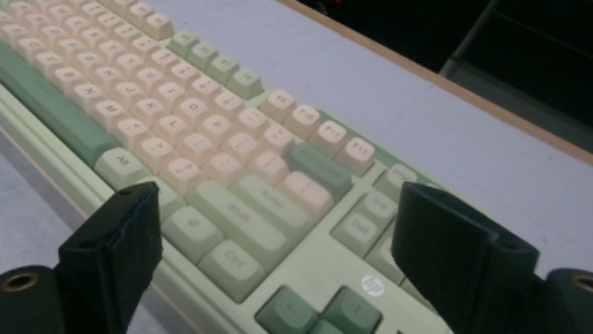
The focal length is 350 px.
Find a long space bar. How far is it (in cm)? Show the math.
Pixel: (78, 132)
Edges: (31, 109), (53, 86)
Span in the image = sqrt((53 - 31)**2 + (109 - 86)**2) = 32 px
Real span ~ 1.7 cm
Distance from the camera = focal length * real span / span in the image = 350 * 1.7 / 32 = 18.6 cm
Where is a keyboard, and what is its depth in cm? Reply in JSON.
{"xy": [128, 107], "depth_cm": 19.5}
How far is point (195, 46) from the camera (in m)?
0.237
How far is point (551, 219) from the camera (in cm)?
26.5
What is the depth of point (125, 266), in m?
0.074
